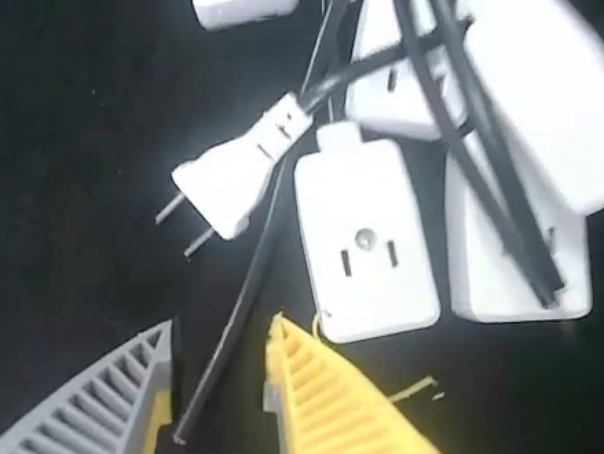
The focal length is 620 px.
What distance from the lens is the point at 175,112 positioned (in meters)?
0.18

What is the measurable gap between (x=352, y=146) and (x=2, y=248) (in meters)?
0.11

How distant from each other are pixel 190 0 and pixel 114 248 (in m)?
0.07

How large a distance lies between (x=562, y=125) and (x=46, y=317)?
0.14 metres

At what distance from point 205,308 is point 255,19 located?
8.4 cm

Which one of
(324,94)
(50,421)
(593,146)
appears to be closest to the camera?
(50,421)

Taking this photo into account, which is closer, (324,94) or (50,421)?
(50,421)

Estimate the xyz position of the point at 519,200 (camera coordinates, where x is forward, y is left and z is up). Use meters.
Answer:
(0.152, -0.050, 0.006)

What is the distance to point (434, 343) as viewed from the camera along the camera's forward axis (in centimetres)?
18.2

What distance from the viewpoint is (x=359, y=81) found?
165mm

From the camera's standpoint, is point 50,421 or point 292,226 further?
point 292,226

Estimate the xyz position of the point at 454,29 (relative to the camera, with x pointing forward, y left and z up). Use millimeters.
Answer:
(152, -35, 46)

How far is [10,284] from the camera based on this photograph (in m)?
0.18

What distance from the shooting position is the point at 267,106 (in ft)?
0.60

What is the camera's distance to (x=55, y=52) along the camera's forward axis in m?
0.18

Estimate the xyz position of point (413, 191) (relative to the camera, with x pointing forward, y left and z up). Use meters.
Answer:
(0.184, -0.032, 0.010)

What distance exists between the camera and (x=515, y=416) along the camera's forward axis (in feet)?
0.60

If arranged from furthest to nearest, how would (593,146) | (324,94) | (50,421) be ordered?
(324,94)
(593,146)
(50,421)

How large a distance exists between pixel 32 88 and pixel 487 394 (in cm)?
15.9

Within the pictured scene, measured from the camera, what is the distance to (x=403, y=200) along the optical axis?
16.7 cm

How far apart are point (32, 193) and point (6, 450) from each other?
0.359 ft

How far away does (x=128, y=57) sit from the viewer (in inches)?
7.13
